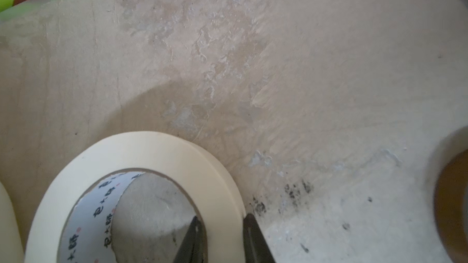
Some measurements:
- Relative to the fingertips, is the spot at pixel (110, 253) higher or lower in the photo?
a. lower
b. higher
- a
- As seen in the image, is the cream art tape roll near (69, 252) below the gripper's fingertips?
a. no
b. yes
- b
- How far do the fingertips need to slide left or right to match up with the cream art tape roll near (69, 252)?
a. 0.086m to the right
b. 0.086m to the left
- b
